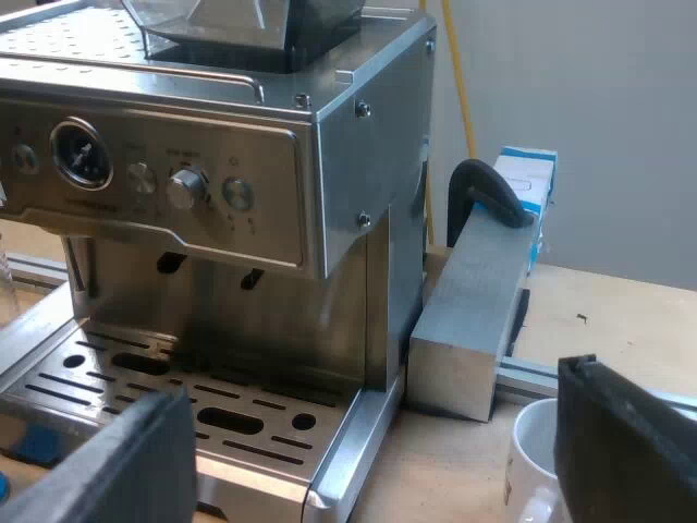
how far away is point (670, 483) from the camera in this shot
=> 78 mm or so.
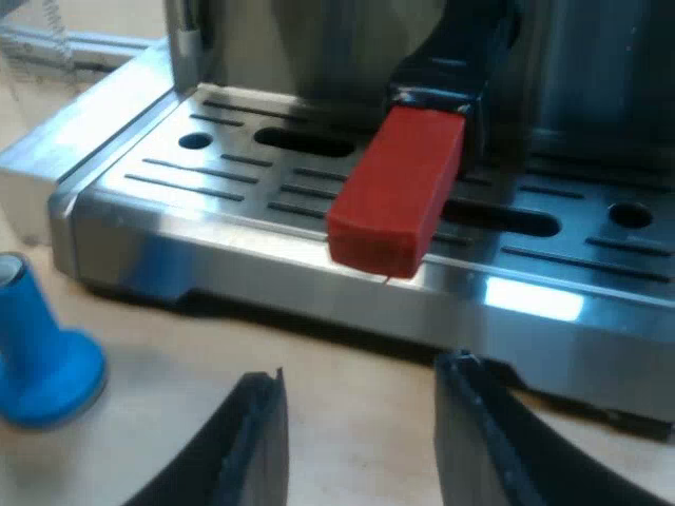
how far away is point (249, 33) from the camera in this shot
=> 363 mm or so.
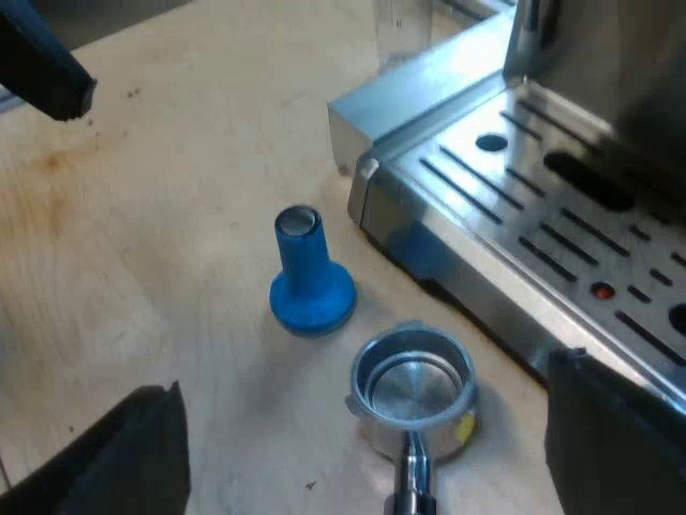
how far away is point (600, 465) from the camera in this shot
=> 91 mm or so.
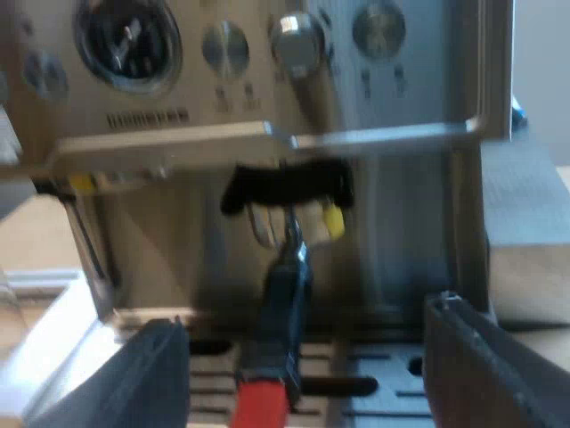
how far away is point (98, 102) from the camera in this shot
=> 245 mm or so.
